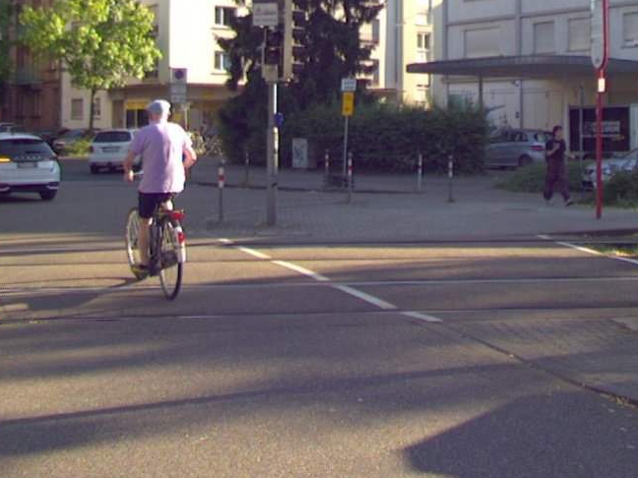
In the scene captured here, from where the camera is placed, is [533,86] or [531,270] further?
[533,86]

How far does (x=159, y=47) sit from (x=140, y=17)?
397cm

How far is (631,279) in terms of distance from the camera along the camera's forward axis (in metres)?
9.95

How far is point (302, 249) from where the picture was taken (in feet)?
39.8

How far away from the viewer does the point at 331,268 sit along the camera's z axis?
1055 cm

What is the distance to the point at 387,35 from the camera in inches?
2680

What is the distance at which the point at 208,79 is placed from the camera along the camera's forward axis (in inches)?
2368

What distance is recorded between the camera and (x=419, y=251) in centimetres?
1215

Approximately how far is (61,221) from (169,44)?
4416cm

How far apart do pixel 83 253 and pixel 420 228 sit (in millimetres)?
5219

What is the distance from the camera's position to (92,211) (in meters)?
18.3

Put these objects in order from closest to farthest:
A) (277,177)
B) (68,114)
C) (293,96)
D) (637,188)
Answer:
(637,188)
(277,177)
(293,96)
(68,114)

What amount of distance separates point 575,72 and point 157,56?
81.7 ft

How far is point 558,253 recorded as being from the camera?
1202 centimetres

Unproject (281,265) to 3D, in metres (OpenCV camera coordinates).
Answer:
(-0.41, 0.26, 10.75)

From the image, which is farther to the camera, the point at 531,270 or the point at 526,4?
the point at 526,4

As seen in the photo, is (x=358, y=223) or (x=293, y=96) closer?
(x=358, y=223)

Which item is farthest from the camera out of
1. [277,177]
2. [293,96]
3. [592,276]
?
[293,96]

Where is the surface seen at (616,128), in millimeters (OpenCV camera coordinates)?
(11574, -4192, 37745)

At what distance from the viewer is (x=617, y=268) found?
34.8ft

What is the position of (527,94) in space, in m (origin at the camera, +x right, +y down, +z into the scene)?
(10.04, -6.74, 46.68)

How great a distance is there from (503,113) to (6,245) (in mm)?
38179

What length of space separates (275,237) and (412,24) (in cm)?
5794
